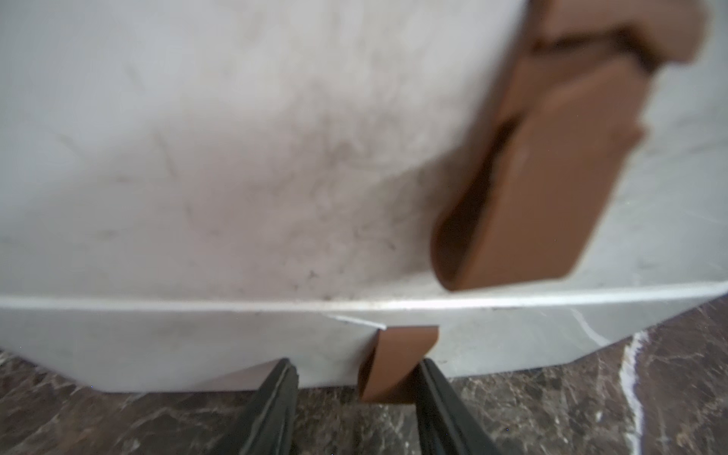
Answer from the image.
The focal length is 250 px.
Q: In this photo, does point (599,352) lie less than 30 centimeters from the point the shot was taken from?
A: yes
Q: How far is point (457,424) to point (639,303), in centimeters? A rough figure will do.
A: I get 7 centimeters.
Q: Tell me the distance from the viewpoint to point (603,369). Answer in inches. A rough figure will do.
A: 5 inches or so.
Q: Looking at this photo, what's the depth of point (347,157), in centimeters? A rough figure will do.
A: About 4 centimeters.
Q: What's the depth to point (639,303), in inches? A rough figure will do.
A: That's 3 inches.
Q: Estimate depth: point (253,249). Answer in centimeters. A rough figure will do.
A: The camera is 5 centimeters from point (253,249).
